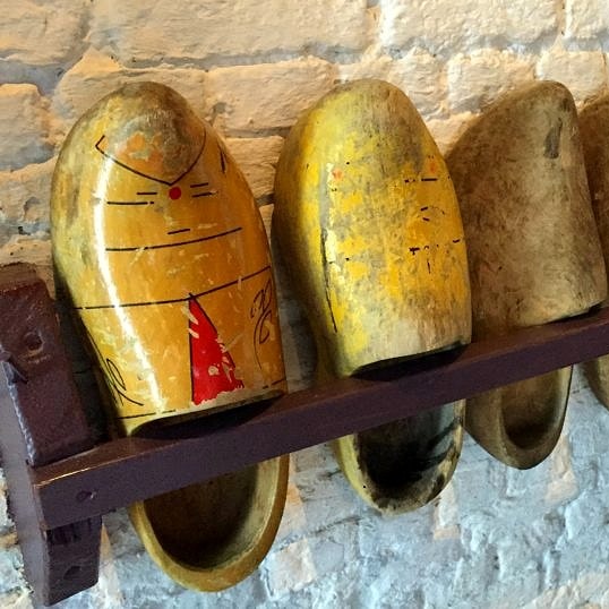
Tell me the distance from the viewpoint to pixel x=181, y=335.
That's 22.8 inches.
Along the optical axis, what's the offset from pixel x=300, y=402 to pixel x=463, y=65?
Pixel x=463, y=65 is 4.4 inches farther back.
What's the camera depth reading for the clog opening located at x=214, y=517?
The depth is 26.4 inches.
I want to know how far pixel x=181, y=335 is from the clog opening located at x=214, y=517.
5.6 inches
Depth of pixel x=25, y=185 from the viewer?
I'd say 23.8 inches.
